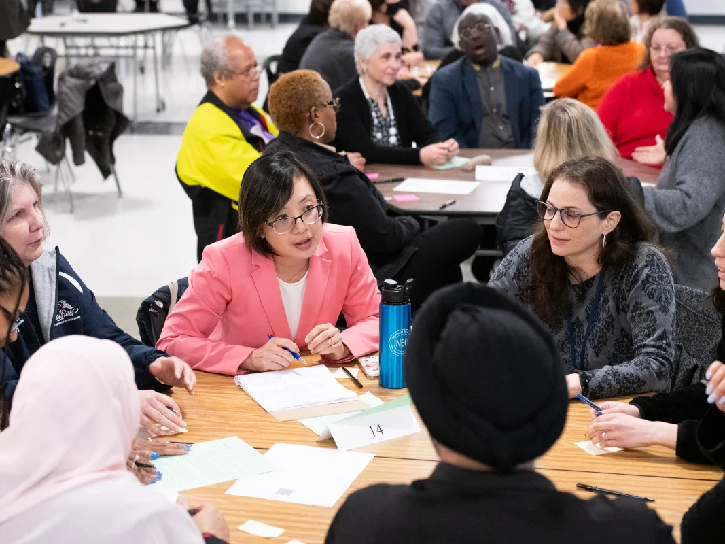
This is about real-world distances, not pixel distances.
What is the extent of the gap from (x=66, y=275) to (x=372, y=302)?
3.09 ft

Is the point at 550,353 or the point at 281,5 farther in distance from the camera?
the point at 281,5

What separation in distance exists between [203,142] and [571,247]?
92.6 inches

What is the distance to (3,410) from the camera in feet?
6.46

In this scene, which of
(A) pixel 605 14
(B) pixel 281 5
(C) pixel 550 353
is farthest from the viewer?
(B) pixel 281 5

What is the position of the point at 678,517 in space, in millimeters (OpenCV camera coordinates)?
(633, 492, 1754)

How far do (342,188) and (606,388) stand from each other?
70.7 inches

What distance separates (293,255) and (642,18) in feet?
16.2

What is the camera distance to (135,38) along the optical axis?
1000cm

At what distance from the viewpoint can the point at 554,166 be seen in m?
3.69

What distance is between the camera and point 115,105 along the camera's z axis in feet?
20.5

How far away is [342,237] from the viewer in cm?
282

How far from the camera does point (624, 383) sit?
2.33 metres

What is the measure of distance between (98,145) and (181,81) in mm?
4942

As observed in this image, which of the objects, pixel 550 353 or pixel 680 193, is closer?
pixel 550 353

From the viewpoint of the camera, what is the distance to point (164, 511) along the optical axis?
52.9 inches

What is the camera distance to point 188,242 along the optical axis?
6.17 metres

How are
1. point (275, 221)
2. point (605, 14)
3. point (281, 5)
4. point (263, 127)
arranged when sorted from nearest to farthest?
point (275, 221), point (263, 127), point (605, 14), point (281, 5)

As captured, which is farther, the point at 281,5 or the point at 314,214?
the point at 281,5

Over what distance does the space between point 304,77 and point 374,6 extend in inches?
143

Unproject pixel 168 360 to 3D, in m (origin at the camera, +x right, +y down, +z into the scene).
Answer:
(-0.52, 0.24, 2.35)

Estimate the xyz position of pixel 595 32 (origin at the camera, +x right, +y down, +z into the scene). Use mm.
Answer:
(1575, -1618, 5919)

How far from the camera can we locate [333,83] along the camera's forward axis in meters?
6.16
